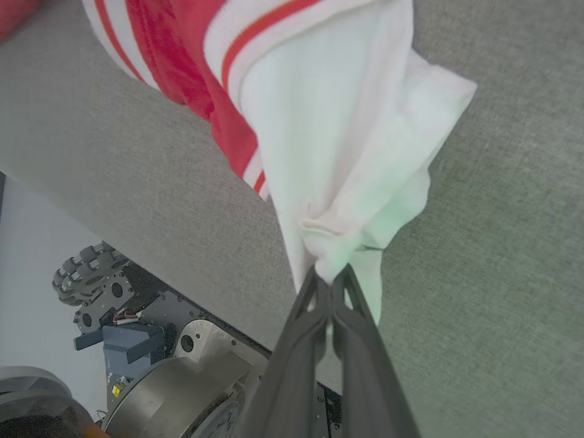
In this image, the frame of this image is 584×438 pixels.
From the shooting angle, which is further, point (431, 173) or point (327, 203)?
point (431, 173)

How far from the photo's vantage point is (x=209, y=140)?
0.165 metres

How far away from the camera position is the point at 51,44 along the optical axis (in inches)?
8.37

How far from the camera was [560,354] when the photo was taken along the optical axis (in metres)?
0.112

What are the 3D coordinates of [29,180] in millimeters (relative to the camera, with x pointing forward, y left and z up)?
(263, 217, 32)

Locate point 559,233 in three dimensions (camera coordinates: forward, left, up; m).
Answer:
(0.104, -0.102, -0.006)

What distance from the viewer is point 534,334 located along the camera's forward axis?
0.376 ft

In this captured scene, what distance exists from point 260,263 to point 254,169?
58 millimetres

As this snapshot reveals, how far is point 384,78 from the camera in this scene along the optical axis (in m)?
0.094

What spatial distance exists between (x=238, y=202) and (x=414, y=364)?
0.402ft

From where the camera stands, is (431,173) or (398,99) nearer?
(398,99)

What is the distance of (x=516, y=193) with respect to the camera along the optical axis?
10.7cm

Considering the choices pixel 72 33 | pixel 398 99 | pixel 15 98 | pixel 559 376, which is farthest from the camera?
pixel 15 98

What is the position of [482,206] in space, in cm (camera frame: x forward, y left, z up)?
(11.3, -7.6, 0.5)

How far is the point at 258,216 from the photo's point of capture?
16.2 centimetres

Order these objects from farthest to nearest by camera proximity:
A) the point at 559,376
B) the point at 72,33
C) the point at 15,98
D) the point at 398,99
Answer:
1. the point at 15,98
2. the point at 72,33
3. the point at 559,376
4. the point at 398,99

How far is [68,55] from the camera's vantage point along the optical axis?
0.676 ft

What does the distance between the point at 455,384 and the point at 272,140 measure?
14.0 cm

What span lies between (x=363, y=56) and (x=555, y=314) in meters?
0.124

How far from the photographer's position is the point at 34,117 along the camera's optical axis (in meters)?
0.241

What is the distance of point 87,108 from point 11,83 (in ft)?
0.341

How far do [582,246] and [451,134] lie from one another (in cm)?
6.5

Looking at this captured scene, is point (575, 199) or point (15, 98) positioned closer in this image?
point (575, 199)
